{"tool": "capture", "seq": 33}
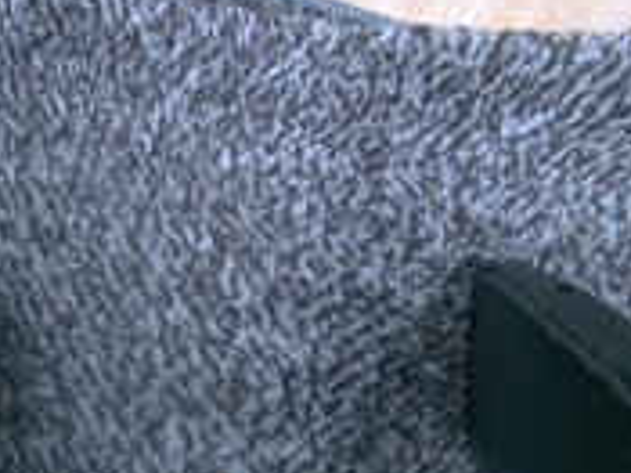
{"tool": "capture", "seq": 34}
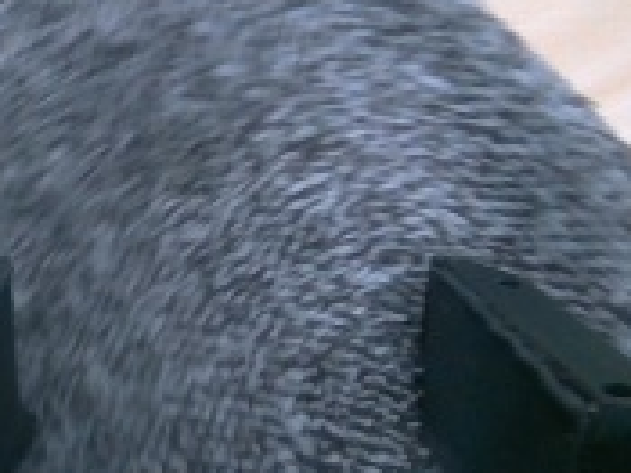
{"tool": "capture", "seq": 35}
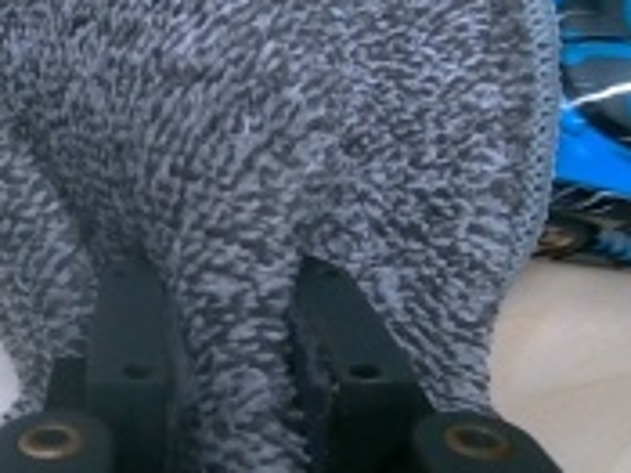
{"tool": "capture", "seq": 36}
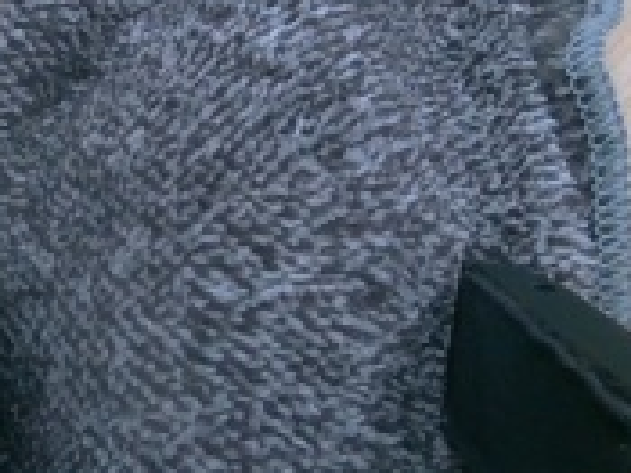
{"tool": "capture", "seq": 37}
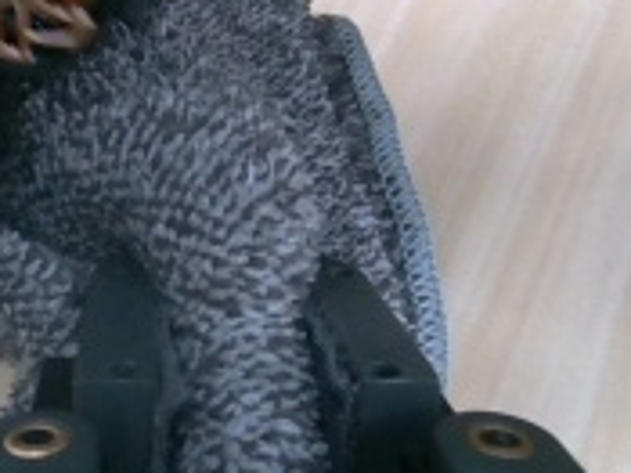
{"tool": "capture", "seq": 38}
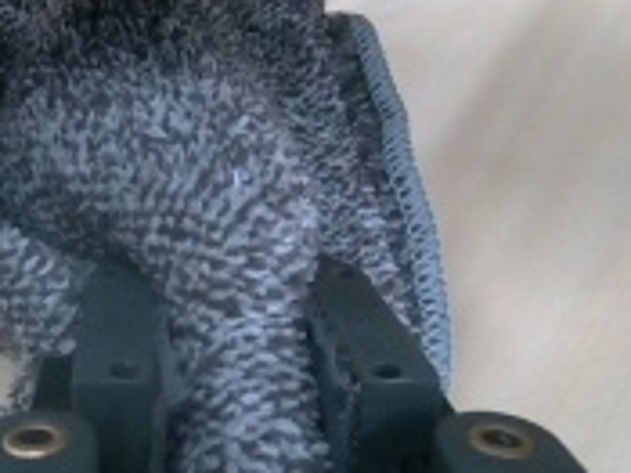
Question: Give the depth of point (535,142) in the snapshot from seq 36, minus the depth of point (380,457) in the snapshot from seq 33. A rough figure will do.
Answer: 22 mm

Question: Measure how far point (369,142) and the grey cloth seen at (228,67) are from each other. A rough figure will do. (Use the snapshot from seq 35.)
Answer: About 21 mm

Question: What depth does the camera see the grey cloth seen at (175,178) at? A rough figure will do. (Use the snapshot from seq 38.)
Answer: About 96 mm

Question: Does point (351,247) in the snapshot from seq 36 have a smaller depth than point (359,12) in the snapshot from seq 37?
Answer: Yes

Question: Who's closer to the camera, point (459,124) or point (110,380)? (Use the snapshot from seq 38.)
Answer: Point (110,380)

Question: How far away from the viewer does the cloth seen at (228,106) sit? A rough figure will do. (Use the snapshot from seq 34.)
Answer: About 113 mm

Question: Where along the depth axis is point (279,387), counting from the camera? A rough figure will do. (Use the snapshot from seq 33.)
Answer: About 86 mm

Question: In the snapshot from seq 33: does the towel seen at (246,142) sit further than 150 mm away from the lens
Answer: No

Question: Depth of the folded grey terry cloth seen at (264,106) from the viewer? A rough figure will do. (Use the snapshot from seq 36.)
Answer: About 98 mm

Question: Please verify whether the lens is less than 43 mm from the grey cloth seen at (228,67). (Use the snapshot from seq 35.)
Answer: No

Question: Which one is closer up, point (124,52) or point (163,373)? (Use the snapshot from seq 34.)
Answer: Point (163,373)

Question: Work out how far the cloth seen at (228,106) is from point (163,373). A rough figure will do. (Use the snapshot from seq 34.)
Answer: About 40 mm

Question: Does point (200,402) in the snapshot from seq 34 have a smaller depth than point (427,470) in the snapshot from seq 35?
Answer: No

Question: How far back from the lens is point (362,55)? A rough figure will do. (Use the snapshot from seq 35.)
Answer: About 115 mm

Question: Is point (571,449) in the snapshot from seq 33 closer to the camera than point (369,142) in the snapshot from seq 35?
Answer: Yes

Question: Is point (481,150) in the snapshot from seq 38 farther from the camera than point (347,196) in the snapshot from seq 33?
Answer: Yes

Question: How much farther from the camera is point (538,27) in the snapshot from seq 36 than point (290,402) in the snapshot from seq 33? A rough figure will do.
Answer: 34 mm

